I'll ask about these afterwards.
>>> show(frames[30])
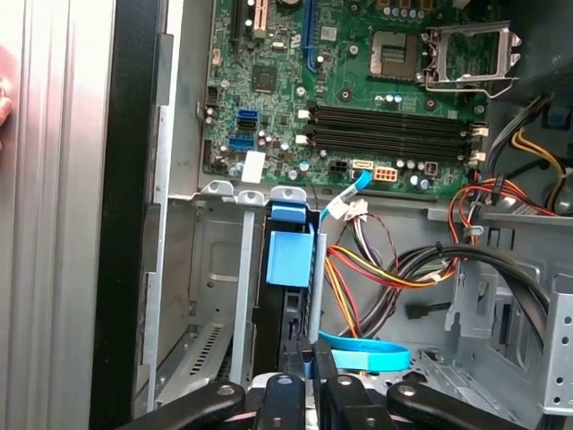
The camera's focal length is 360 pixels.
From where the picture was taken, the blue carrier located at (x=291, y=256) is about 7in away.
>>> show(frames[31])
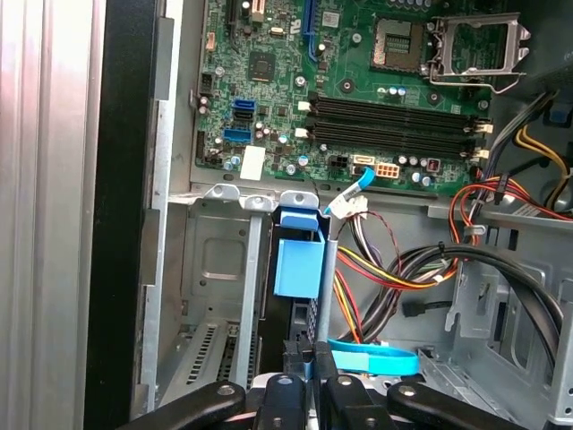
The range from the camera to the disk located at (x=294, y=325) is 7in.
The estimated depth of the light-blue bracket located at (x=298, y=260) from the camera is 6in.
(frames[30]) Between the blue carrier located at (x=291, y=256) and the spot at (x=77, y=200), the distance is 10in.
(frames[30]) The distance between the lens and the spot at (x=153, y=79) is 6in.
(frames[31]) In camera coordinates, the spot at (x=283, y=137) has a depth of 11in.
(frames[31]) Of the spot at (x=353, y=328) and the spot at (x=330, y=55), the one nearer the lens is the spot at (x=353, y=328).
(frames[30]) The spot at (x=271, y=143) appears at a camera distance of 12in.
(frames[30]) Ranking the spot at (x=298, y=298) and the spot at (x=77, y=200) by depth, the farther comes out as the spot at (x=77, y=200).
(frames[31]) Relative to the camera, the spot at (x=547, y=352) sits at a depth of 8in.
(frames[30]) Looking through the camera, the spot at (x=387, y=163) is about 12in away.
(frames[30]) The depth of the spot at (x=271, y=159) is 12in.
